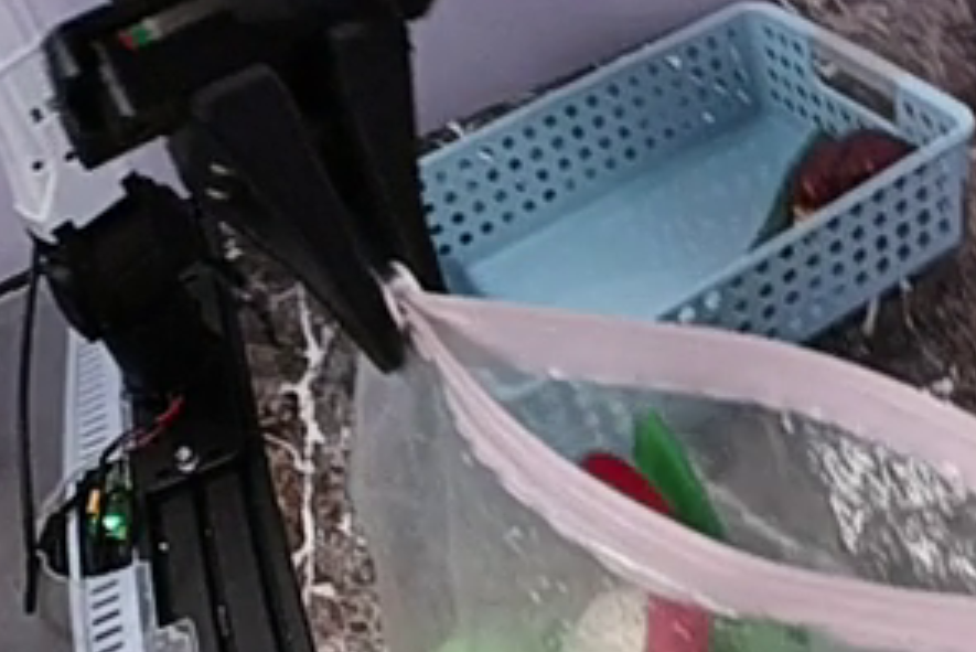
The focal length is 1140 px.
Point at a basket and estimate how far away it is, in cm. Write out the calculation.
Pixel: (617, 196)
Opposite edges: (476, 130), (961, 198)
Apparent size = sqrt((961 - 476)**2 + (198 - 130)**2) = 490 px
Real size ~ 28.0 cm
Depth = focal length * real size / apparent size = 1140 * 28.0 / 490 = 65.1 cm
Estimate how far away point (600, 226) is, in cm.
69.5
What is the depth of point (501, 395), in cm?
25.6
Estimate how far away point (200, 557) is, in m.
0.560
